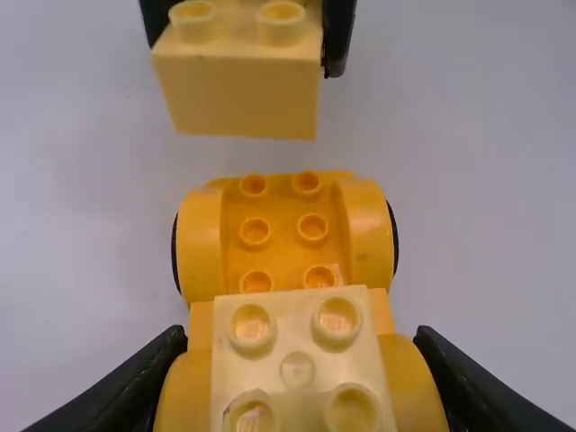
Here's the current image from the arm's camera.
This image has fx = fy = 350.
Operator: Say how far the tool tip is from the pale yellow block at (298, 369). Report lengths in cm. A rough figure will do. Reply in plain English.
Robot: The pale yellow block at (298, 369) is located 3 centimeters from the end effector's fingertips.
